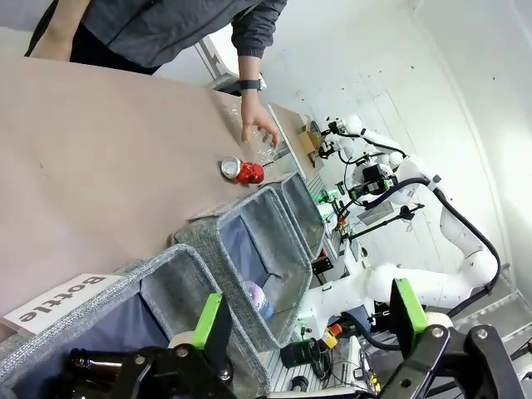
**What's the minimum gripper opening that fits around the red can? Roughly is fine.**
Roughly 5 cm.

